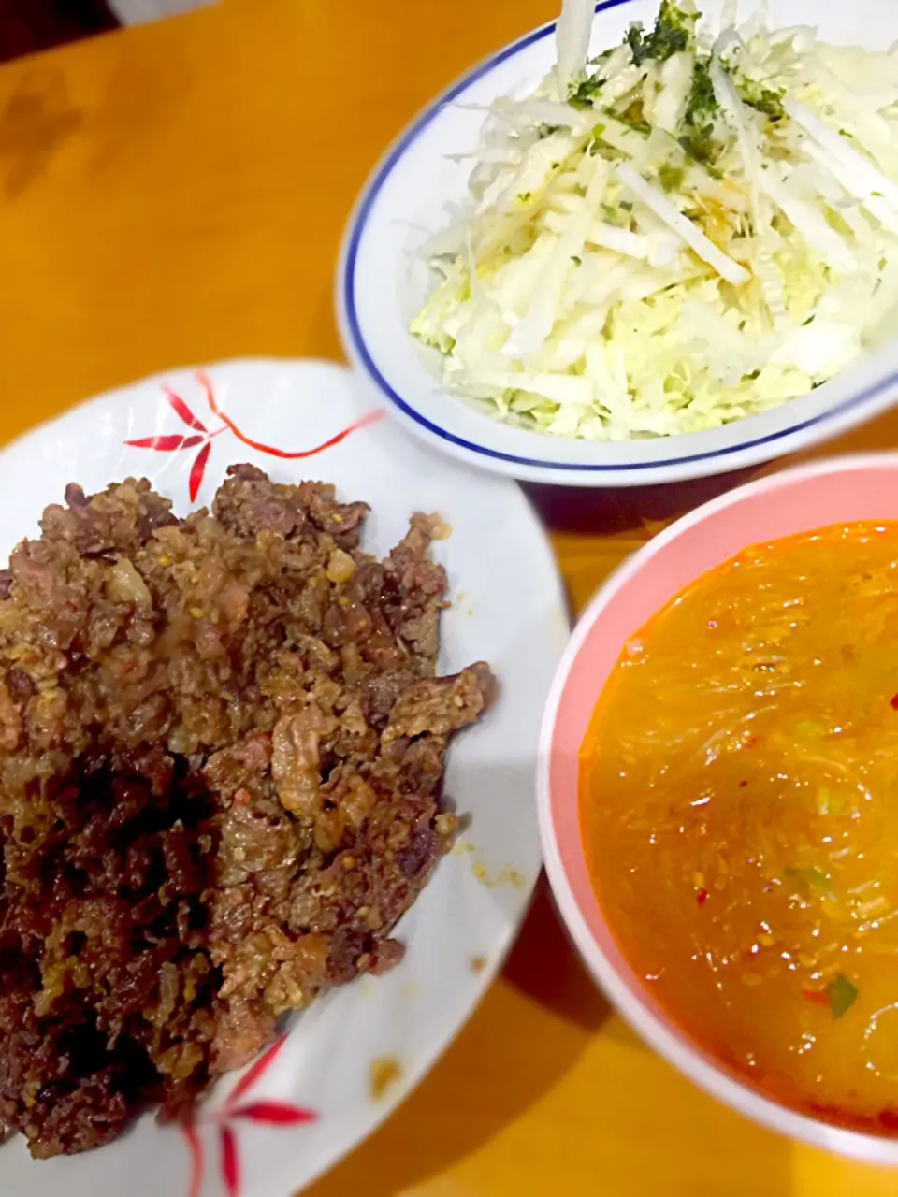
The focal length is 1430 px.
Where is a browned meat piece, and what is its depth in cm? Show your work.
Pixel: (441, 704)
Edge pixels: (383, 734), (492, 681)
Apparent size = √((492 − 383)² + (734 − 681)²) = 121 px
Actual size ≈ 3.2 cm
Distance from the camera = focal length × actual size ÷ apparent size = 1430 × 3.2 ÷ 121 = 37.8 cm
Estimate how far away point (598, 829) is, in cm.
32.3
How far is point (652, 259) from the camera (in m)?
0.414
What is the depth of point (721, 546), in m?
0.342
